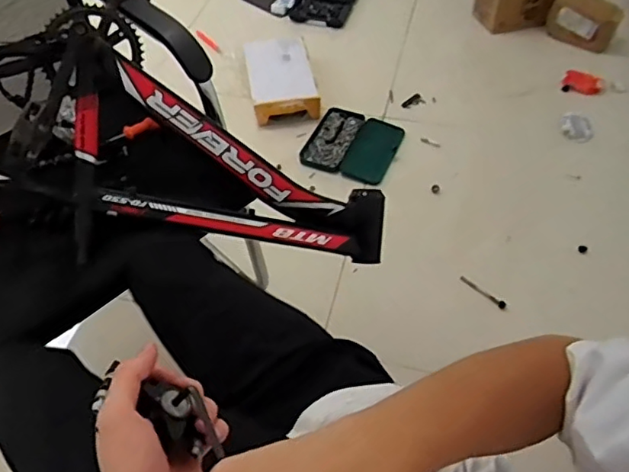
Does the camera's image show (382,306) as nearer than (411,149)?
Yes

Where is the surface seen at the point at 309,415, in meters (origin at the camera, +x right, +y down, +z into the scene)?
(-0.005, 0.175, 0.572)

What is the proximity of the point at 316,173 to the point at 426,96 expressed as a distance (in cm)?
47.7

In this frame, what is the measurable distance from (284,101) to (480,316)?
79.5 centimetres

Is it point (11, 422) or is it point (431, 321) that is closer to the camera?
point (11, 422)

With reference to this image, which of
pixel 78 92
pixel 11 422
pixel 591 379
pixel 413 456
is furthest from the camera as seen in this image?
pixel 78 92

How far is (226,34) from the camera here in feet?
6.666

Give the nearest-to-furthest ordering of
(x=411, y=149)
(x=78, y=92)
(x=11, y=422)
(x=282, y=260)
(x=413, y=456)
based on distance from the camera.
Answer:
(x=413, y=456), (x=11, y=422), (x=78, y=92), (x=282, y=260), (x=411, y=149)

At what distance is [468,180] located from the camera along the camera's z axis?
60.97 inches

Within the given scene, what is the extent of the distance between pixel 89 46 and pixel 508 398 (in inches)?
27.79

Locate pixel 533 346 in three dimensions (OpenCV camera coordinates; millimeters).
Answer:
(165, 83, 449)

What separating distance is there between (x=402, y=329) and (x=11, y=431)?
2.596 feet

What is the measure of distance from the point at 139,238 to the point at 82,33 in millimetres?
300

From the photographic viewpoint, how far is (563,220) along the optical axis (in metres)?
1.459

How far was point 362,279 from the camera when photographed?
4.127ft

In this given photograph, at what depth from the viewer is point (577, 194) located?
5.007 ft

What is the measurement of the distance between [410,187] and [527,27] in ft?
2.733

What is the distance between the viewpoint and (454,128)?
1.700 metres

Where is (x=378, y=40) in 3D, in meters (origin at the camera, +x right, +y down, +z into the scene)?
(0.216, -0.663, 1.912)

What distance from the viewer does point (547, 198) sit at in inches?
59.68

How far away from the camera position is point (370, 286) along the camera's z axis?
1261mm

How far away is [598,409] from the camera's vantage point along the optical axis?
1.235 feet

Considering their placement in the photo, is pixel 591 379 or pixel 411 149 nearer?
pixel 591 379
